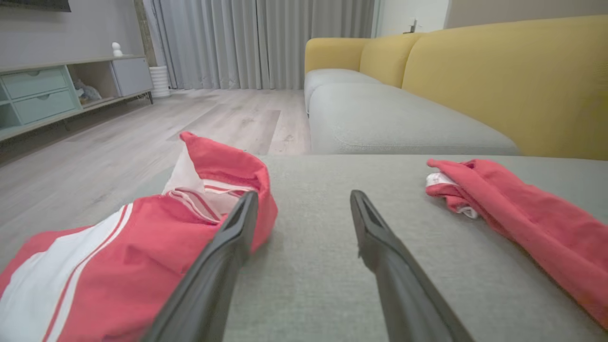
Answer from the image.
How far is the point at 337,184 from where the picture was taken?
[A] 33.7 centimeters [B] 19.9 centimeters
[A] 33.7 centimeters
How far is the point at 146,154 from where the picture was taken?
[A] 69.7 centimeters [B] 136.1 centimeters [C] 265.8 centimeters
[B] 136.1 centimeters
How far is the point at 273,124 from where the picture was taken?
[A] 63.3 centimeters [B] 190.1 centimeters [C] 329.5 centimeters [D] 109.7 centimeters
[B] 190.1 centimeters
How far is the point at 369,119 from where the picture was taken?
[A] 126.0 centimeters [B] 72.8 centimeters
[B] 72.8 centimeters
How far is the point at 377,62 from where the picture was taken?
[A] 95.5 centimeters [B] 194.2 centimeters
[B] 194.2 centimeters
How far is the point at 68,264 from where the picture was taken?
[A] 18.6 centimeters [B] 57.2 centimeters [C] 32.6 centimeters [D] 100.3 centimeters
[A] 18.6 centimeters
